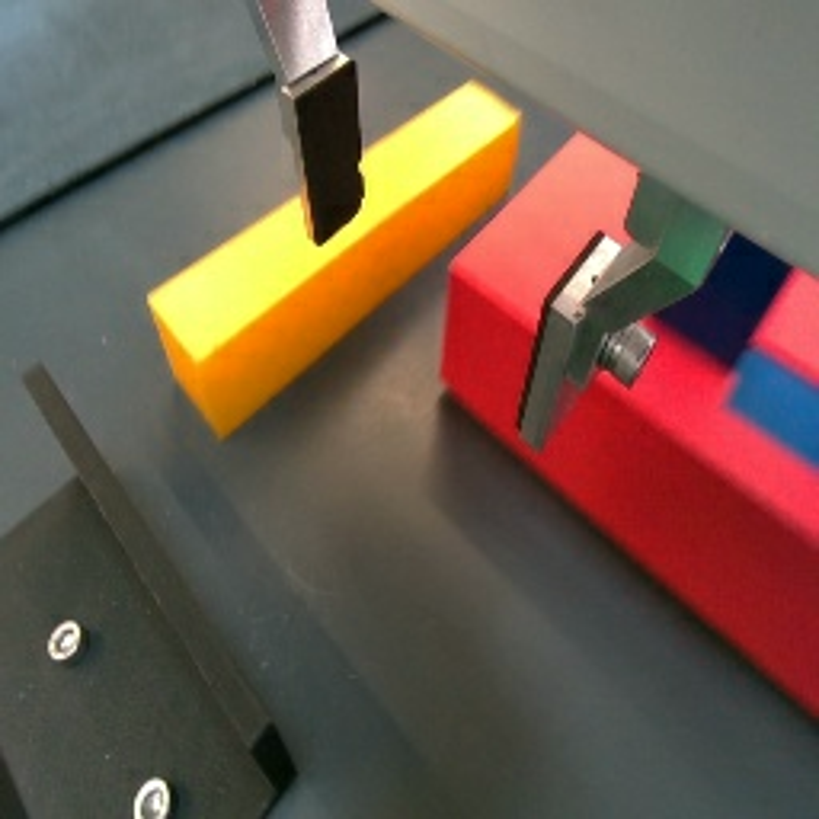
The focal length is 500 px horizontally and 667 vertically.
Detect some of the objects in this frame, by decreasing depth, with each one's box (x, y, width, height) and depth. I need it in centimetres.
1. yellow rectangular block: [147, 83, 371, 355], 19.0 cm
2. black metal bracket: [0, 368, 294, 451], 15.5 cm
3. red box: [441, 138, 378, 579], 15.3 cm

